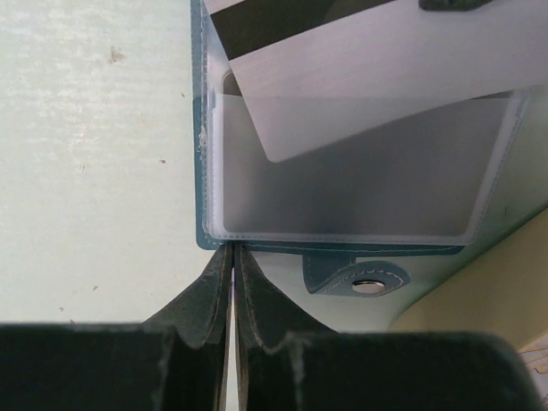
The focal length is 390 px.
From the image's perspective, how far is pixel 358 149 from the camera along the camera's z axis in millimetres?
121

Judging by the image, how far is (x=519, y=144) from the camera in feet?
0.458

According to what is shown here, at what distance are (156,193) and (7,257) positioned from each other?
0.228 ft

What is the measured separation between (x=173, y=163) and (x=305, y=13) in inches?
2.53

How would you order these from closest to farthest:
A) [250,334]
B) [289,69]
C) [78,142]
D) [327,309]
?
[250,334] < [289,69] < [78,142] < [327,309]

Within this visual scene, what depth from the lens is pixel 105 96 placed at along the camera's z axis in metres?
0.118

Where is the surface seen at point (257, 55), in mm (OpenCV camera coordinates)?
(-5, -39, 101)

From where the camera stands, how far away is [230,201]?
0.427 ft

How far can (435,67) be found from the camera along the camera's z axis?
0.341 ft

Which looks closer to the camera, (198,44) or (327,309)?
(198,44)

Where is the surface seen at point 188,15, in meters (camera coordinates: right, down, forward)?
(-0.025, -0.055, 0.109)

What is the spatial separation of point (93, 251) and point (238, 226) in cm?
6.0

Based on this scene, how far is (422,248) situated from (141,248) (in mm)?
107

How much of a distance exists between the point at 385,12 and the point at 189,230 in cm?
9.5

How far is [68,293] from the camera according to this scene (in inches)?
6.10

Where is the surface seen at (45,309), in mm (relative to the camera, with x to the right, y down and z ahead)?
(-100, 46, 158)

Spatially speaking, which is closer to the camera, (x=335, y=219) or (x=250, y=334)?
(x=250, y=334)

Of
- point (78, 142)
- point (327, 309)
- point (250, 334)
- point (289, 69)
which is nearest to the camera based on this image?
point (250, 334)

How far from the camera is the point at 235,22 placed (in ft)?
0.316

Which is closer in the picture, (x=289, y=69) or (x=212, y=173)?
(x=289, y=69)

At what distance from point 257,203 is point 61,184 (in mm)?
71

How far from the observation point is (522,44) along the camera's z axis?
10.1cm

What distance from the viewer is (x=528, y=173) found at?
0.146m
